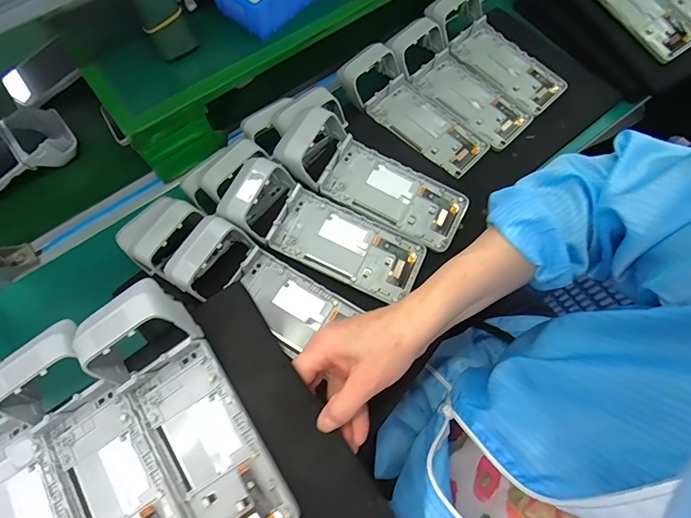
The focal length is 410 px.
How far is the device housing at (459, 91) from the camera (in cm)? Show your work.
Opposite edges: (400, 30), (513, 140)
Real size ≈ 22.3 cm
Size in pixels = √((513 − 400)² + (140 − 30)²) = 158 px
Distance = focal length × real size ÷ size in pixels = 410 × 22.3 ÷ 158 = 57.9 cm
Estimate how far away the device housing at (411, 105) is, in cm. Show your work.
Opposite edges: (352, 57), (467, 170)
Real size ≈ 22.3 cm
Size in pixels = √((467 − 352)² + (170 − 57)²) = 161 px
Distance = focal length × real size ÷ size in pixels = 410 × 22.3 ÷ 161 = 56.8 cm
